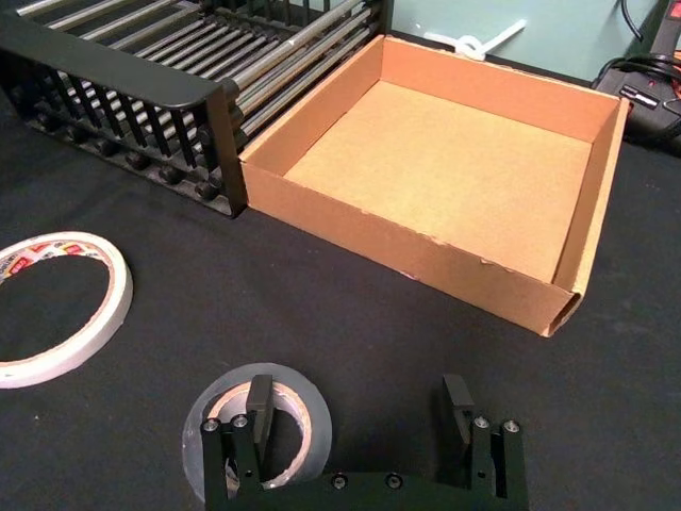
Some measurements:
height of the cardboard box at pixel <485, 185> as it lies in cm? It stands 3.8 cm high.
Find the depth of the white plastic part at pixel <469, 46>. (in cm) Somewhere near 41.7 cm.
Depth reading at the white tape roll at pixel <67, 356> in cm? About 20.0 cm.
